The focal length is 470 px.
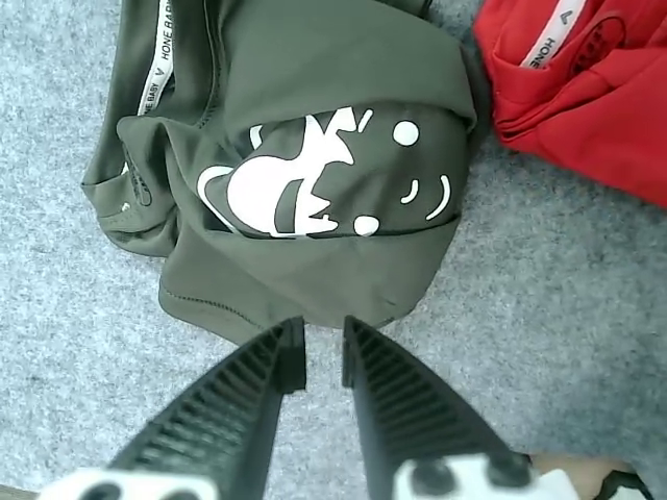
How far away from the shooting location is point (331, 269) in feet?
0.681

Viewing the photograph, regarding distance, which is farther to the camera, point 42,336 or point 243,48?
point 42,336

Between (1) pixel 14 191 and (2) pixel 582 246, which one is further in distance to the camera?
(1) pixel 14 191

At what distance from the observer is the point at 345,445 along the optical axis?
262 mm

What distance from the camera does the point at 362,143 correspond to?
0.188 metres

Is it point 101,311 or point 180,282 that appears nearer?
point 180,282

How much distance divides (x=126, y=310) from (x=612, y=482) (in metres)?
0.278

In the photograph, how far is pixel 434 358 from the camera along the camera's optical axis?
0.244 m

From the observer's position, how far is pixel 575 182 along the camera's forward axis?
22.1 cm

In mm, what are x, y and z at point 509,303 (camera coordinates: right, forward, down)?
(88, 234, 26)

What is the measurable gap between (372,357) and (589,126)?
138 millimetres

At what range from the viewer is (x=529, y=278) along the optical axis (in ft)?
0.757

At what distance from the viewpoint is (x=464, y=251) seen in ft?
0.766

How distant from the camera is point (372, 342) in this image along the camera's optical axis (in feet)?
0.401

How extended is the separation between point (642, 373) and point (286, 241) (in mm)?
185

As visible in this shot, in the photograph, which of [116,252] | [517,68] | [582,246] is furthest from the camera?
[116,252]

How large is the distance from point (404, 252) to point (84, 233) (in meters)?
0.182

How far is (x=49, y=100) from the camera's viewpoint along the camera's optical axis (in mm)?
257

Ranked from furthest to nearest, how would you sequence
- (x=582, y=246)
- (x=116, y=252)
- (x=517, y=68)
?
(x=116, y=252) → (x=582, y=246) → (x=517, y=68)

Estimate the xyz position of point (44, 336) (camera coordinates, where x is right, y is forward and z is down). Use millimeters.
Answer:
(-172, 282, 52)

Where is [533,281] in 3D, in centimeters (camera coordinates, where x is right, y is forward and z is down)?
(9.8, 23.1, 1.5)

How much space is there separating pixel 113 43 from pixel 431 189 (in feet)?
0.598

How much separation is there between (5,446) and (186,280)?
7.27 inches
